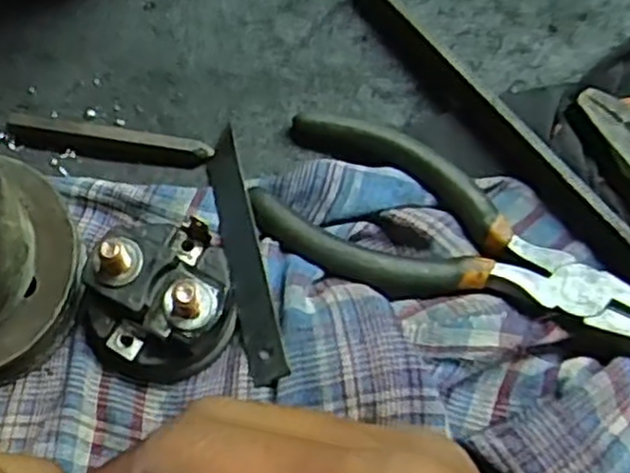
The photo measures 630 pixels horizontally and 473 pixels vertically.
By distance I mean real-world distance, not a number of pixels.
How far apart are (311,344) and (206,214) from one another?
5.8cm

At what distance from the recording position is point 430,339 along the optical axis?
0.740ft

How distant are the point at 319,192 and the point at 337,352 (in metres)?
0.055

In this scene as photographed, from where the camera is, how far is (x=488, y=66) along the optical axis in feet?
0.896

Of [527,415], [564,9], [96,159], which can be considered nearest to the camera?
[527,415]

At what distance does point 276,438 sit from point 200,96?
0.493ft

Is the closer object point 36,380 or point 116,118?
point 36,380

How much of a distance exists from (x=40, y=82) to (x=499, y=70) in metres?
0.166

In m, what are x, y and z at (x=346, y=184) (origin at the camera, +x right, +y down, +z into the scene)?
(0.009, -0.017, 0.241)

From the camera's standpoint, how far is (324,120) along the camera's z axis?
0.249 metres

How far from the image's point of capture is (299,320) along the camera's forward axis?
0.708 ft

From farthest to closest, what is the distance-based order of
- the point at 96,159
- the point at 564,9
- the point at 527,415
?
the point at 564,9, the point at 96,159, the point at 527,415

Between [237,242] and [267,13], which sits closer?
[237,242]

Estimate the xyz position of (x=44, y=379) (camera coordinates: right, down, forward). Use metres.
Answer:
(-0.084, 0.045, 0.221)

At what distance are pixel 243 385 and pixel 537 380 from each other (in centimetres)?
8.2

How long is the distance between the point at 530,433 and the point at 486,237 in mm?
56

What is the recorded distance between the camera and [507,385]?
8.91 inches

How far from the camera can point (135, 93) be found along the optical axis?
259 mm

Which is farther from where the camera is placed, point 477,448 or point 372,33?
point 372,33

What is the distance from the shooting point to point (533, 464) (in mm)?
212

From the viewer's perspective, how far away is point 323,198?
0.241 m

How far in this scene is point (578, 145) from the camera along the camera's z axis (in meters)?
0.253

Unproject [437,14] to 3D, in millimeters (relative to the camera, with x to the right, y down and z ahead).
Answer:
(44, -82, 276)
